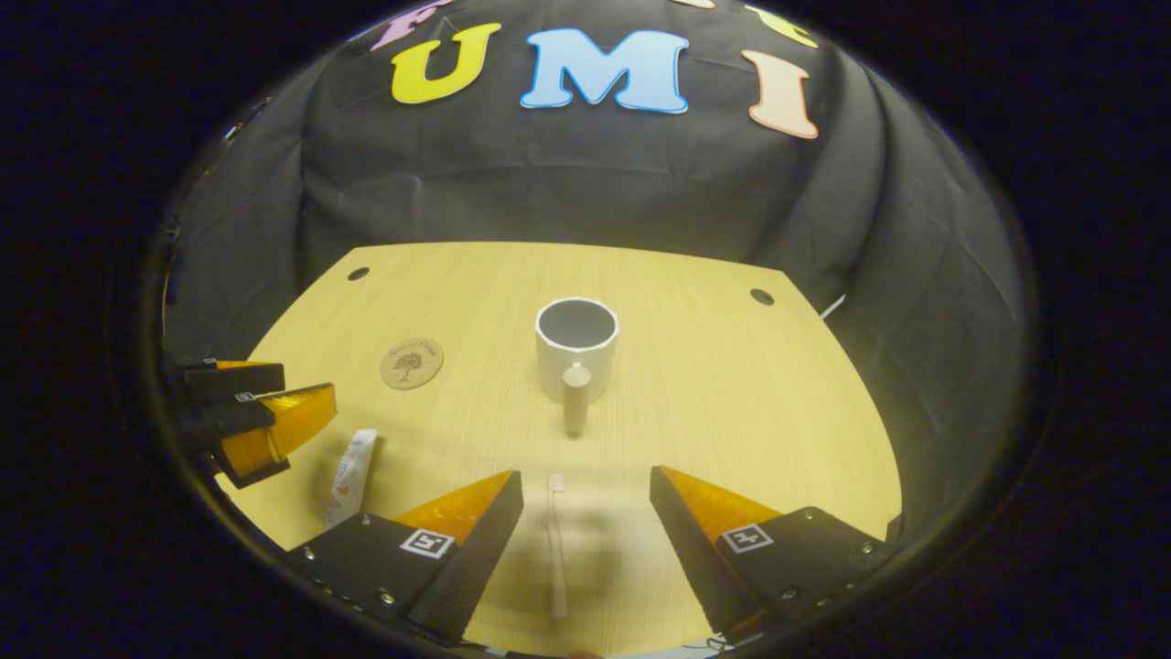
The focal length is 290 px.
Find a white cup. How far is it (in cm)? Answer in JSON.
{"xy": [574, 318], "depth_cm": 32.2}
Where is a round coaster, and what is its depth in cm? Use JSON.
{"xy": [413, 362], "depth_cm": 34.0}
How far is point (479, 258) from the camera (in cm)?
55.9
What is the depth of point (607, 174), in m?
0.53
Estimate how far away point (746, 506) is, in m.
0.09
